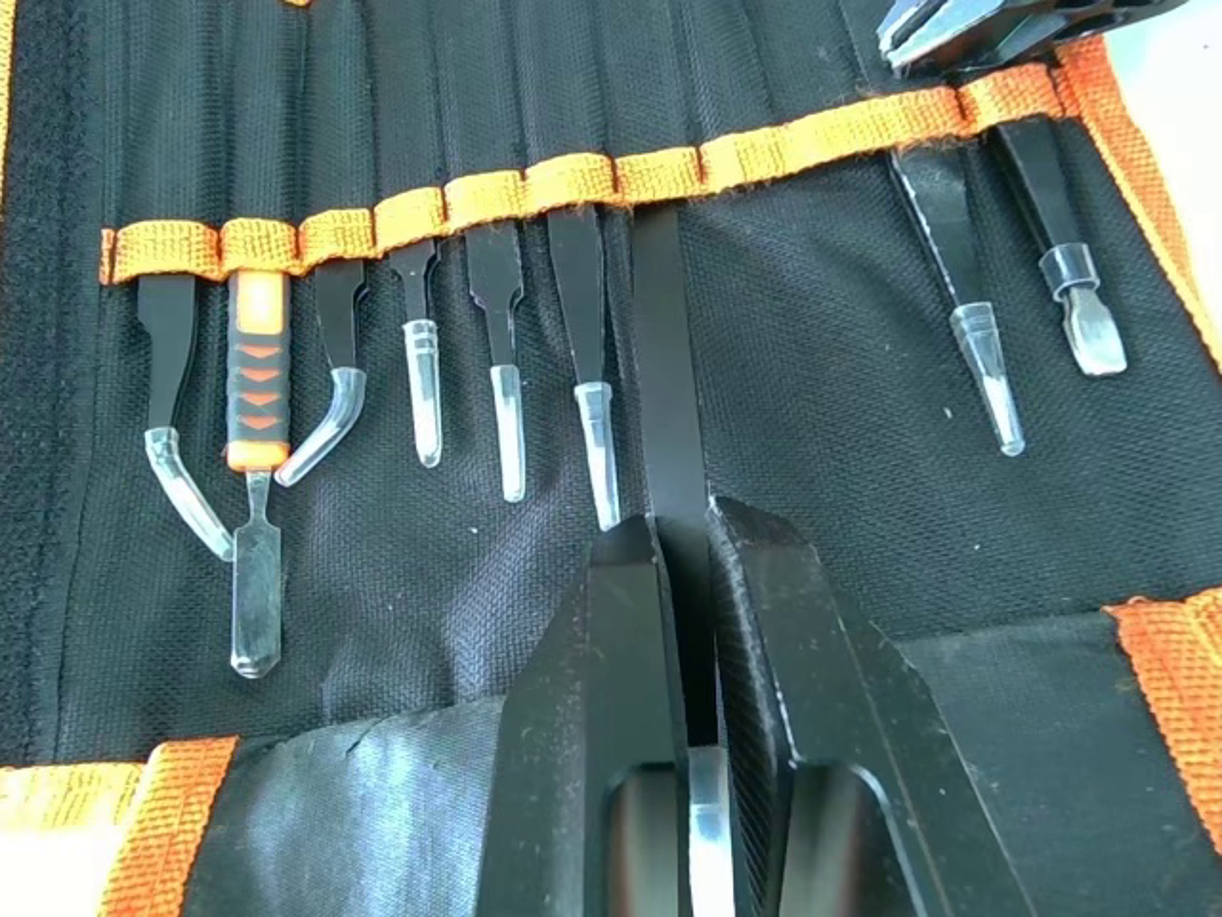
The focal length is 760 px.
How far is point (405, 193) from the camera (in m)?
0.137
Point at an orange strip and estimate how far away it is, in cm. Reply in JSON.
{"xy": [184, 772], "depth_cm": 10.9}
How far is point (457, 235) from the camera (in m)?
0.135
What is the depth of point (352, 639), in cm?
11.5
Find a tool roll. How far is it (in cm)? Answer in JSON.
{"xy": [256, 134], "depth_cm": 14.3}
